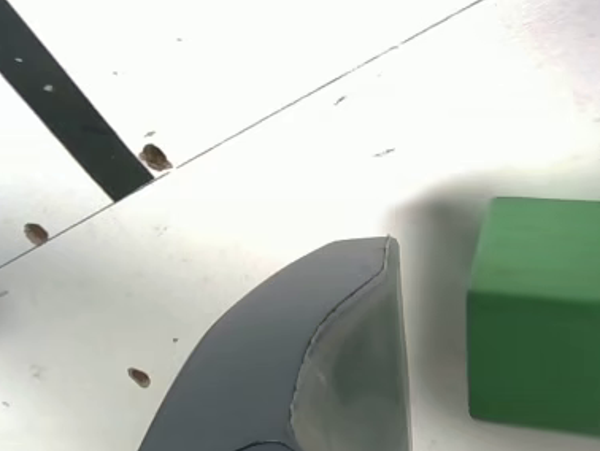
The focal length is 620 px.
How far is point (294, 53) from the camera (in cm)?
14.5
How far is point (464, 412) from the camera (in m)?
0.208
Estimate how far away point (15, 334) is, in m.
0.249
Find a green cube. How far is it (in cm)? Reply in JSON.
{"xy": [570, 315], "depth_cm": 12.2}
